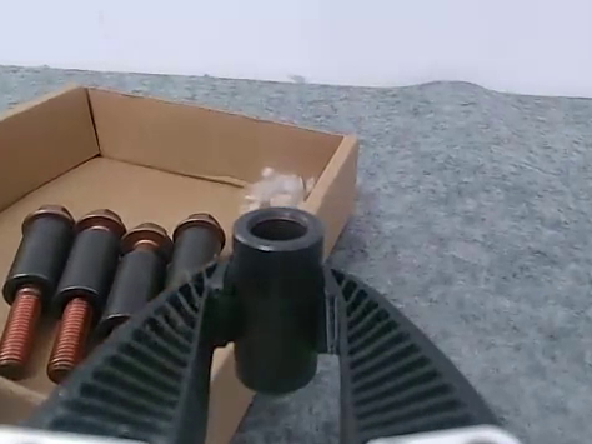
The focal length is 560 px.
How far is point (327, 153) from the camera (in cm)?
25.5
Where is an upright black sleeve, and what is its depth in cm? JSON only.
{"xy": [276, 290], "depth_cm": 10.5}
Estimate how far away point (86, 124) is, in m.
0.294
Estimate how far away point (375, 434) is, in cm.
7.8
